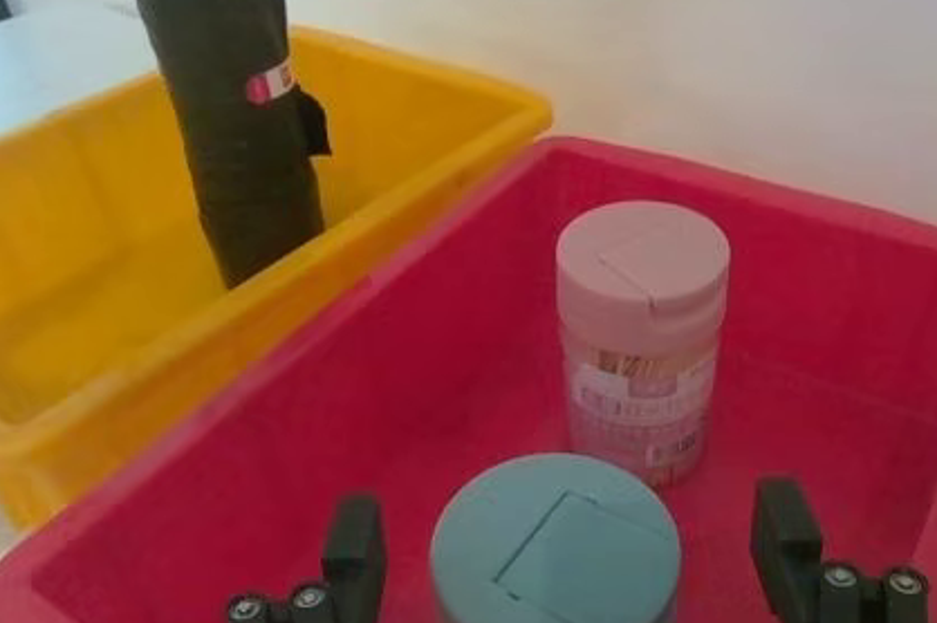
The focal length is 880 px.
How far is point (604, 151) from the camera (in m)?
0.321
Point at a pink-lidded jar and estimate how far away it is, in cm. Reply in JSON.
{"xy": [644, 337], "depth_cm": 23.8}
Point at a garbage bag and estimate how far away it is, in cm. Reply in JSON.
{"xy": [232, 66], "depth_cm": 30.8}
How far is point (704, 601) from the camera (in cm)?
25.3
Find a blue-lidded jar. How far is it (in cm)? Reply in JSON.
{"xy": [557, 572], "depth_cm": 16.7}
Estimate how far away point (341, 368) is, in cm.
25.6
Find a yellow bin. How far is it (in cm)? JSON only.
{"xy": [21, 267], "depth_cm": 36.4}
